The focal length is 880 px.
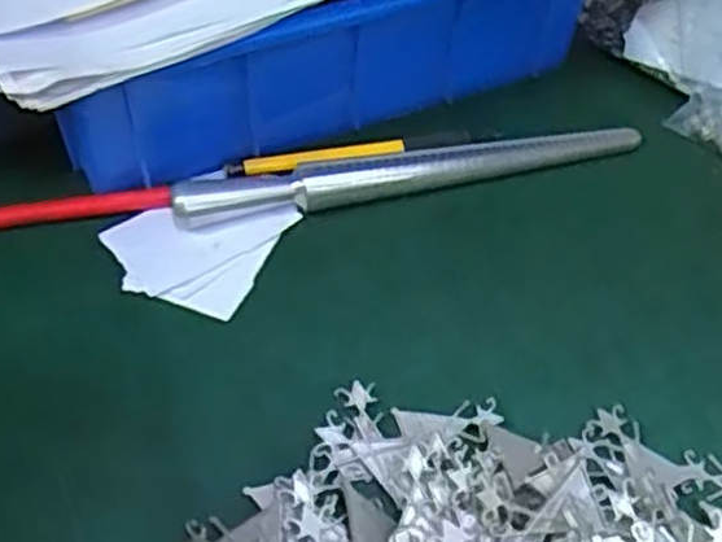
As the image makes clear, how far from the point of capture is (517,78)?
48.0 cm

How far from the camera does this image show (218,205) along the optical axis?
413 mm

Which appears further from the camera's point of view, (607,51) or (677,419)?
(607,51)

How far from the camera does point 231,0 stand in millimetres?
376

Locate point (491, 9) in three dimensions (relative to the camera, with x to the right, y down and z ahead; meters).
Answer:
(0.064, -0.128, 0.430)

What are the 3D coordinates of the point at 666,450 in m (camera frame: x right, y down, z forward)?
(0.124, 0.073, 0.354)

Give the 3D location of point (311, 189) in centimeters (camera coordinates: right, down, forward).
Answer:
(-2.3, -3.8, 41.6)

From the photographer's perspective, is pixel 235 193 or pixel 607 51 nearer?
pixel 235 193

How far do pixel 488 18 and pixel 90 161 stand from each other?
207 mm

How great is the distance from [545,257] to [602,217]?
40 millimetres

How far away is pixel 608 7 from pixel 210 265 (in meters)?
0.276

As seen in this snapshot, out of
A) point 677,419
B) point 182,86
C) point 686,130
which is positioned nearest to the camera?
point 677,419

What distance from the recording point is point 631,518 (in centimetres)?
32.1

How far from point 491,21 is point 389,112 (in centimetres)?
7.2

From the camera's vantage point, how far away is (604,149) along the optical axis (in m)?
0.454

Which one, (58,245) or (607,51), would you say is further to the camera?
(607,51)

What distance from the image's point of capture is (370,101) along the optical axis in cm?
45.7

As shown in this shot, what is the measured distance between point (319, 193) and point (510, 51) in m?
0.133

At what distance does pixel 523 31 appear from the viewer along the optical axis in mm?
452

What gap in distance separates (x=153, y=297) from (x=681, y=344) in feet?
0.774

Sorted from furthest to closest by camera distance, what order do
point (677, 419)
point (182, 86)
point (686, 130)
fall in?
point (686, 130)
point (182, 86)
point (677, 419)

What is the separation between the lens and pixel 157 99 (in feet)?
1.338

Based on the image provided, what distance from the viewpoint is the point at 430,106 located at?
469 millimetres
